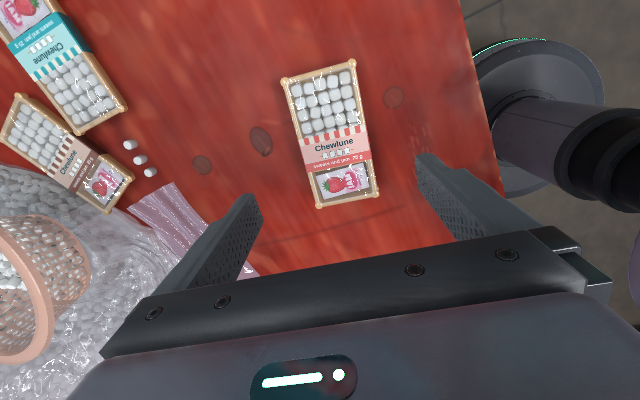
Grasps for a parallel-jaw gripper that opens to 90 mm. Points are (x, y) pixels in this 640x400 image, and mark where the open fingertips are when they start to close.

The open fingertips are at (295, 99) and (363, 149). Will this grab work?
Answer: No

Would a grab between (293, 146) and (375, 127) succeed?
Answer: Yes

